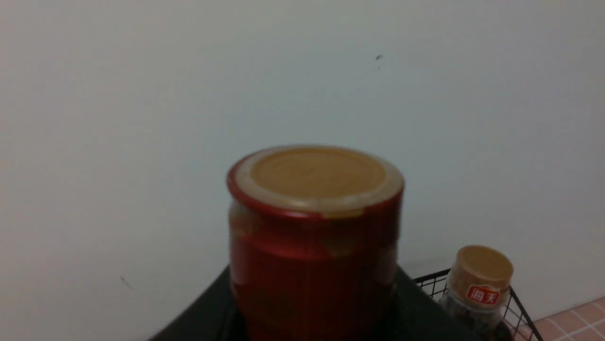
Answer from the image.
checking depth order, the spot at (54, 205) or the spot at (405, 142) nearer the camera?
The spot at (54, 205)
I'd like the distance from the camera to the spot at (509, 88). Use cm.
About 36.8cm
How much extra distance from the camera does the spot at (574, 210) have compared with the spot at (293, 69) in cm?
About 22.5cm
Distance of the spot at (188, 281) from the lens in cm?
About 34.4cm
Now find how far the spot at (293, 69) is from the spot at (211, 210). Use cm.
About 12.0cm
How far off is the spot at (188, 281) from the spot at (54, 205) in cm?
About 11.7cm
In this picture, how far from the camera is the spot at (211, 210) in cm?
About 31.8cm
